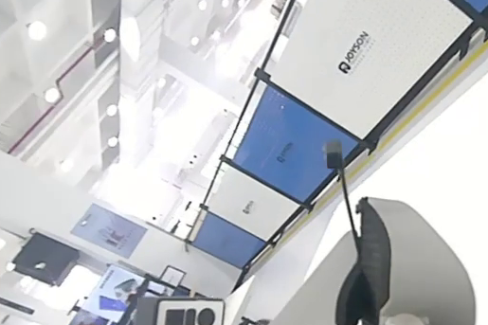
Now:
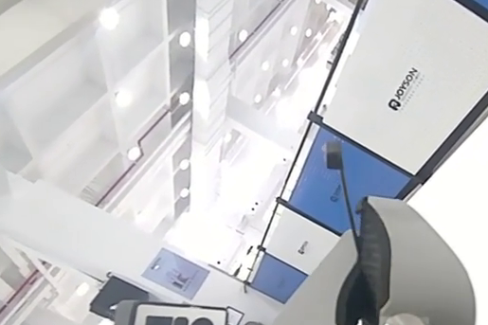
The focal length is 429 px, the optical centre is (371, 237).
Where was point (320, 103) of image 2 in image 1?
[268, 59]
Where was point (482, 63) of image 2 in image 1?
[432, 33]
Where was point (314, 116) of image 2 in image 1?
[261, 72]
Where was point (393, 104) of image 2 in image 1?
[343, 67]
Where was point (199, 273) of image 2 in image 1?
[135, 231]
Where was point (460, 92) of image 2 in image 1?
[407, 59]
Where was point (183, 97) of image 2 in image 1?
[108, 33]
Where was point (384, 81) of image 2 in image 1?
[334, 41]
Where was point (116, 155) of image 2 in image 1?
[30, 96]
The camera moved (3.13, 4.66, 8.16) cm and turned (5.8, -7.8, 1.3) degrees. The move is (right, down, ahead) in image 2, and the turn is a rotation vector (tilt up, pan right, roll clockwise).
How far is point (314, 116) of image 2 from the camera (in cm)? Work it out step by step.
Match in image 1: (261, 72)
Lens distortion: small
Corrected for the turn = (261, 72) rotated by (-5.8, 7.8, -1.3) degrees = (321, 125)
Parallax in y = 125 - 116 = 9 px, too small to triangulate
Depth ≈ 334.1 cm
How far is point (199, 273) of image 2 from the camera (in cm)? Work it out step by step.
Match in image 1: (135, 231)
Lens distortion: small
Corrected for the turn = (135, 231) rotated by (-5.8, 7.8, -1.3) degrees = (206, 278)
Parallax in x = 206 - 199 = 7 px, too small to triangulate
Depth ≈ 582.0 cm
